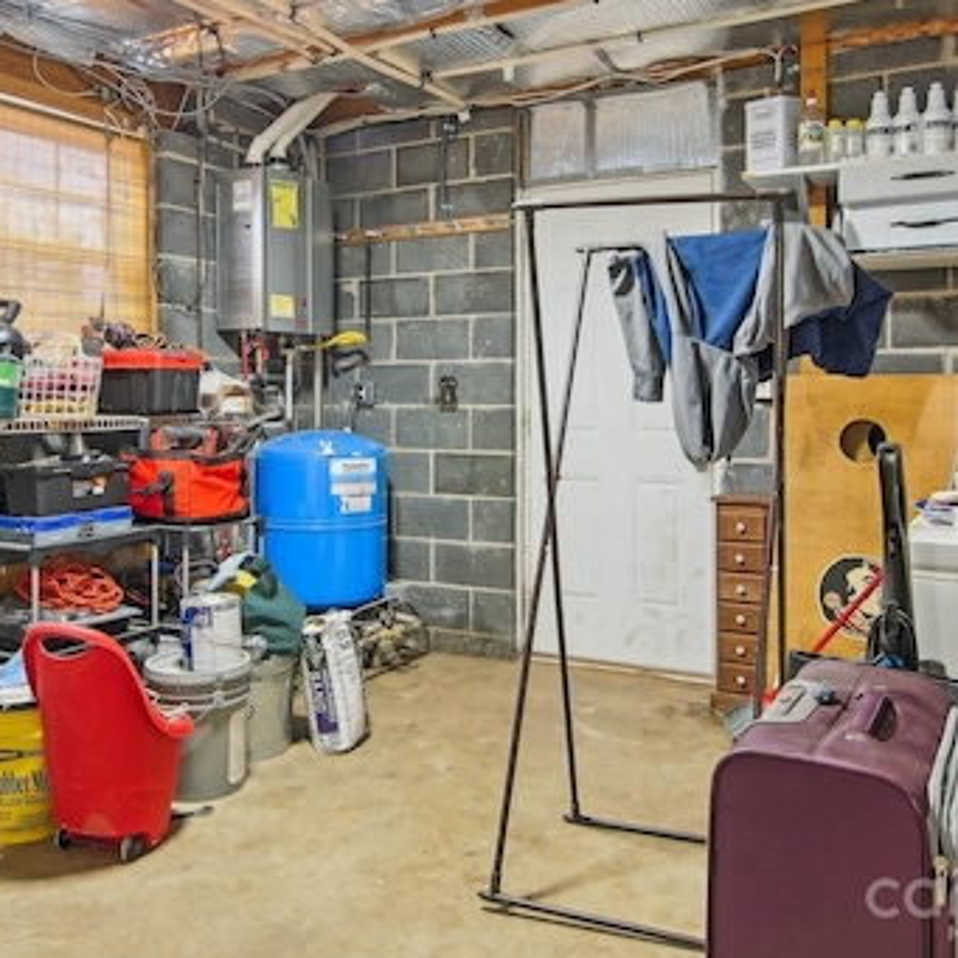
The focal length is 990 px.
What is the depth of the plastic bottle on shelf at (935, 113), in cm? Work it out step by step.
Edges: (937, 81), (937, 154)
Real span ≈ 26.0 cm
Apparent span = 154 - 81 = 73 px
Distance = focal length * real span / apparent span = 990 * 26.0 / 73 = 352.6 cm
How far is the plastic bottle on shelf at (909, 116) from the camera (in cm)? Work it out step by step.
Edges: (908, 86), (907, 155)
Real span ≈ 24.9 cm
Apparent span = sqrt((908 - 907)^2 + (155 - 86)^2) = 69 px
Distance = focal length * real span / apparent span = 990 * 24.9 / 69 = 357.3 cm
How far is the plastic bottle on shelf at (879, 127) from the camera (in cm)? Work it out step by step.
Edges: (879, 90), (879, 157)
Real span ≈ 24.5 cm
Apparent span = 157 - 90 = 67 px
Distance = focal length * real span / apparent span = 990 * 24.5 / 67 = 362.0 cm
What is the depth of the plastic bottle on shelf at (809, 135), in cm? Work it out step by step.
Edges: (812, 96), (810, 165)
Real span ≈ 26.2 cm
Apparent span = sqrt((812 - 810)^2 + (165 - 96)^2) = 69 px
Distance = focal length * real span / apparent span = 990 * 26.2 / 69 = 375.9 cm
